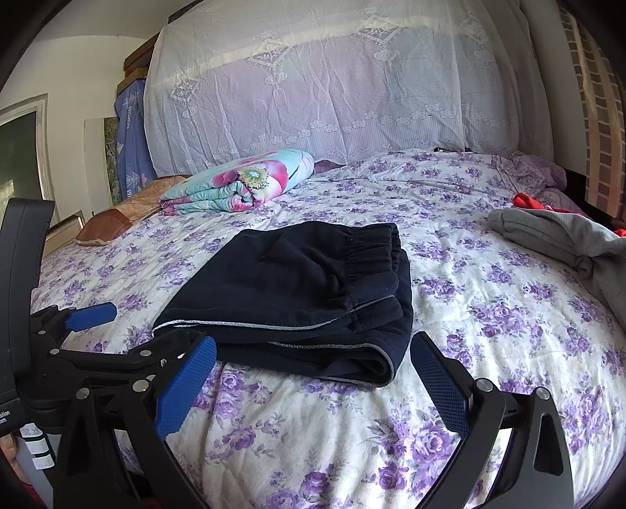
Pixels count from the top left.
Q: At what distance from the camera does the point at (353, 313) appear? Give it in centimeters.
A: 19.9
Q: Identify whichever of the point at (174, 221) and the point at (456, 250) lies farther from the camera.
A: point at (174, 221)
Q: What distance separates the point at (440, 141) from the camera? Give it in centimeters.
A: 67.5
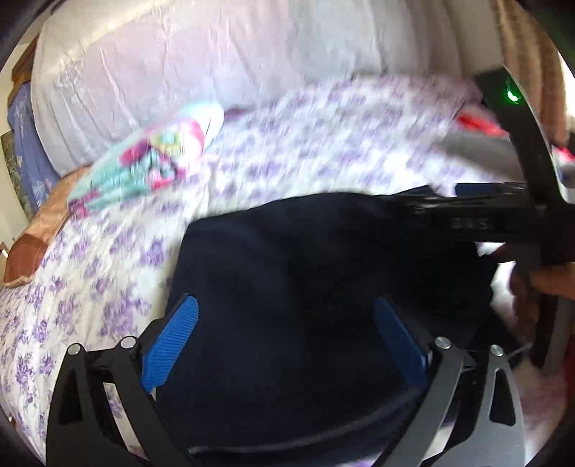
Q: At what distance from the camera does the point at (109, 189) appear? Give it in centimeters.
A: 39.7
Q: Identify whichever of the point at (205, 183) and the point at (143, 263) lies farther from the camera.
A: point at (205, 183)
Q: What distance separates the point at (201, 132) from the camera? Give it in centimeters.
A: 48.5
